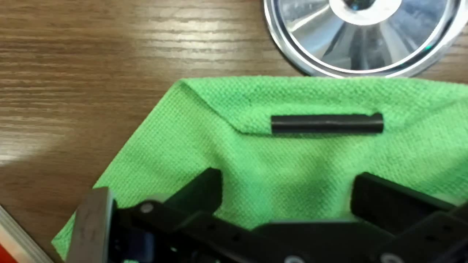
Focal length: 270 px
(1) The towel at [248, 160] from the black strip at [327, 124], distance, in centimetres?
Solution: 4.7 cm
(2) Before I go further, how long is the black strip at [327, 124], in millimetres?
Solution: 58 mm
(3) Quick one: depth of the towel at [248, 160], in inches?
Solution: 6.1 in
